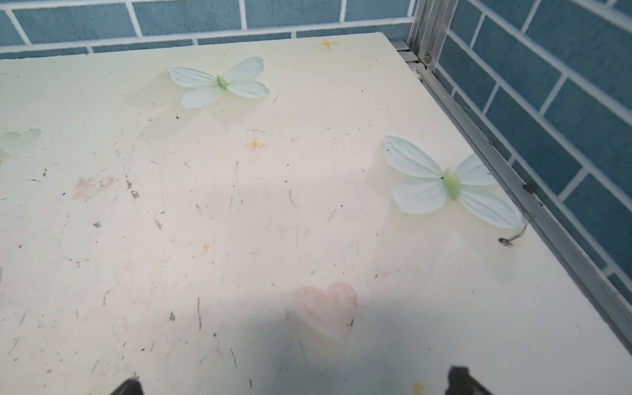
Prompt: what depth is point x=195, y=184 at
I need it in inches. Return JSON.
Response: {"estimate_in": 9.2}

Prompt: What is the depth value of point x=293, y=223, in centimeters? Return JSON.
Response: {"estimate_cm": 21.6}

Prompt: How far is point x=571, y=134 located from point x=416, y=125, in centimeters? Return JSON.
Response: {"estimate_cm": 12.8}

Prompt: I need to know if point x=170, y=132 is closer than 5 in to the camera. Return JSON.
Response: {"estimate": false}

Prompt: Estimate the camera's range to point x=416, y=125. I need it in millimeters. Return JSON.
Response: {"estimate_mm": 301}

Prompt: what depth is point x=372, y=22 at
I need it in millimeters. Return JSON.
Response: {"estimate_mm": 428}

